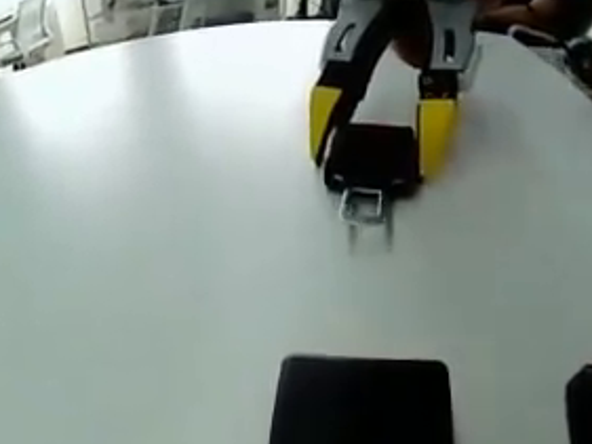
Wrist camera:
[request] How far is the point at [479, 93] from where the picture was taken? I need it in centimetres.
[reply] That's 36.9 cm.
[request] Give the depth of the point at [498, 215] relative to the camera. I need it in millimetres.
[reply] Its depth is about 222 mm.
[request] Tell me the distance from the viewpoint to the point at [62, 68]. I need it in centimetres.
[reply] It's roughly 59.5 cm from the lens.
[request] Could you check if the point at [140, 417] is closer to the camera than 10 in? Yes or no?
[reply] Yes
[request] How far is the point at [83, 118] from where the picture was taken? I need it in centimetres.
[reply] 38.5 cm.
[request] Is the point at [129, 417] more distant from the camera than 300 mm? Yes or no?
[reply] No
